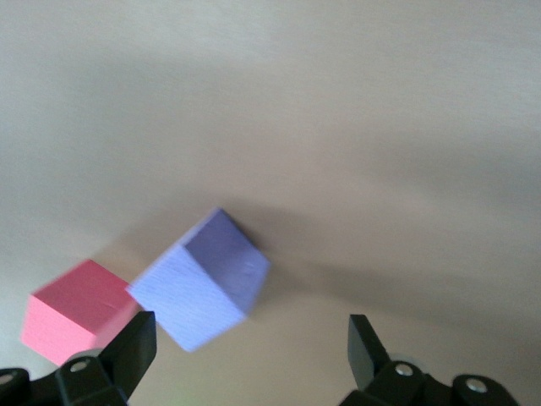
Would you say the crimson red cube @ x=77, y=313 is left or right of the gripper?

left

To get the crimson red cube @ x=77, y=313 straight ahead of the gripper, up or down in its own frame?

down

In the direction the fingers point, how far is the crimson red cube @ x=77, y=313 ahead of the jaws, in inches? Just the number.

3.6

